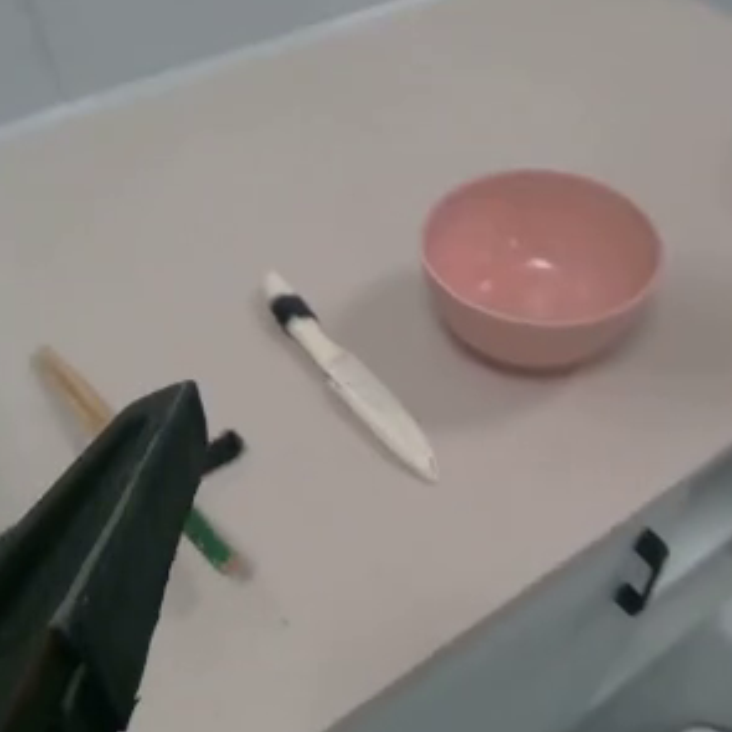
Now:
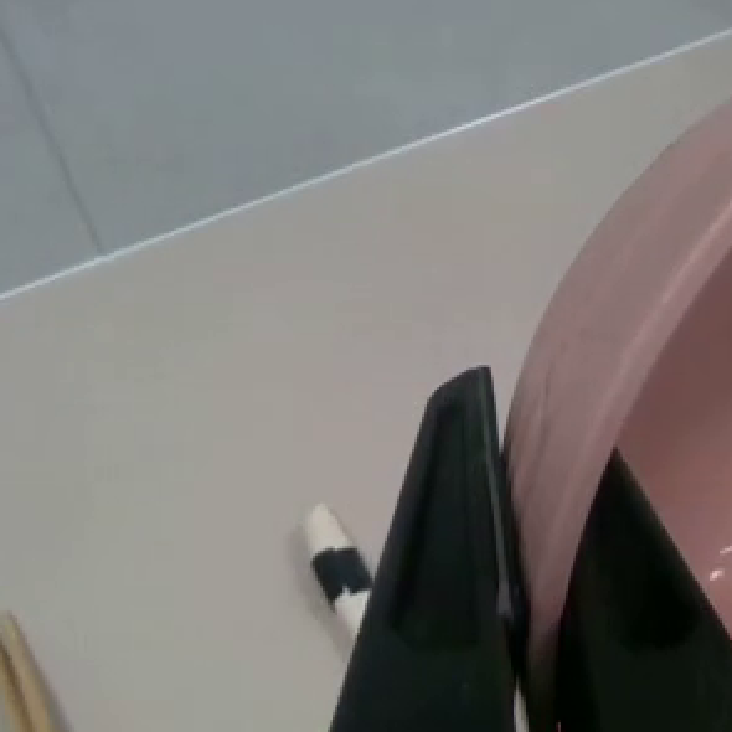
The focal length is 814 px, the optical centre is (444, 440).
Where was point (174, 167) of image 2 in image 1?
[123, 30]
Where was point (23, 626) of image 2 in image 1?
[58, 351]
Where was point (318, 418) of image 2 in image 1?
[261, 221]
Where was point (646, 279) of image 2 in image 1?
moved
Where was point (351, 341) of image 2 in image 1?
[280, 170]
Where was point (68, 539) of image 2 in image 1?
[80, 299]
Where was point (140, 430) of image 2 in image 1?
[121, 229]
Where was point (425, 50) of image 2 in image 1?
out of view
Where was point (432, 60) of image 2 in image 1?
out of view
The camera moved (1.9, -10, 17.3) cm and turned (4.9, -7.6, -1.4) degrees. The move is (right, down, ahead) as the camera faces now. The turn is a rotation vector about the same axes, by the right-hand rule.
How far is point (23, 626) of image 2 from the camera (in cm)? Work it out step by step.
In image 1: (58, 351)
Lens distortion: small
With the camera's turn undone = (58, 351) rotated by (-4.9, 7.6, 1.4) degrees = (186, 416)
Parallax in y = 416 − 626 = -210 px
Pixels from centre = 416 − 440 = -24 px
Depth = (focal length × move down − pixels from centre × move ahead) / parallax = (814 × (-10) − (-24) × 17.3) / (-210) = (-8140 − (-415.2)) / (-210) = -7724.8 / (-210) = 36.8 cm
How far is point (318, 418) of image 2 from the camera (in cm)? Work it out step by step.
In image 1: (261, 221)
Lens distortion: small
With the camera's turn undone = (261, 221) rotated by (-4.9, 7.6, 1.4) degrees = (379, 295)
Parallax in y = 295 − 418 = -123 px
Pixels from centre = 295 − 440 = -145 px
Depth = (focal length × move down − pixels from centre × move ahead) / parallax = (814 × (-10) − (-145) × 17.3) / (-123) = (-8140 − (-2508.5)) / (-123) = -5631.5 / (-123) = 45.8 cm
